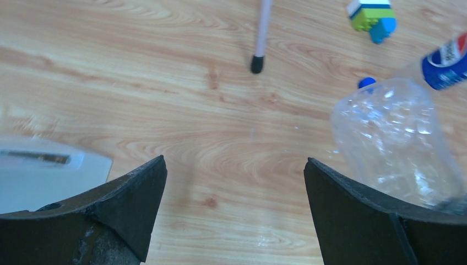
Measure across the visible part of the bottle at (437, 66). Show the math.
Physical size ≈ 5.4 cm
Edges: (430, 53), (449, 87)
Size in pixels = sqrt((449 - 430)^2 + (87 - 53)^2) = 39 px
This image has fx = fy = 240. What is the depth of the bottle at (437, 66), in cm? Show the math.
Distance = focal length * physical size / size in pixels = 240 * 5.4 / 39 = 33.2 cm
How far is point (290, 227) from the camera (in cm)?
30.9
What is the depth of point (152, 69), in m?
0.33
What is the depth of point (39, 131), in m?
0.28
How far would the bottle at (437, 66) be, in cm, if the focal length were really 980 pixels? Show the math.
Distance = focal length * physical size / size in pixels = 980 * 5.4 / 39 = 135.7 cm
